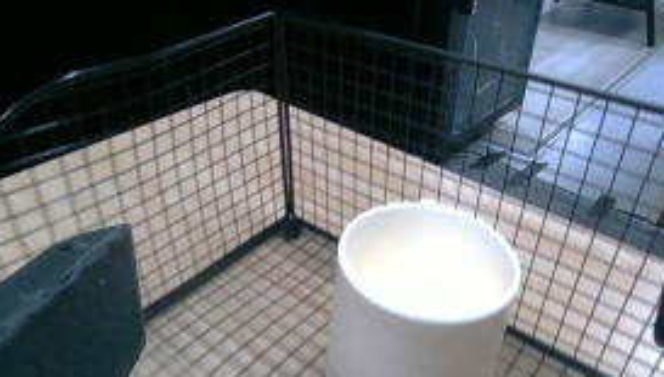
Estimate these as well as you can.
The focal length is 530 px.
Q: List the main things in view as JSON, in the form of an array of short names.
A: ["white cup", "black wire basket", "dark gripper finger", "wooden surface", "grey floor"]
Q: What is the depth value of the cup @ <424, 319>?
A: Approx. 0.198 m
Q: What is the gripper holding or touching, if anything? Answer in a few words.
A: Nothing that can be seen
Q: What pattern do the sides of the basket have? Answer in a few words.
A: A grid of thin wires
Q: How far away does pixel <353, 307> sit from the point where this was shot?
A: Approx. 0.217 m
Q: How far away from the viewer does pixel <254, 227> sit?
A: Approx. 0.414 m
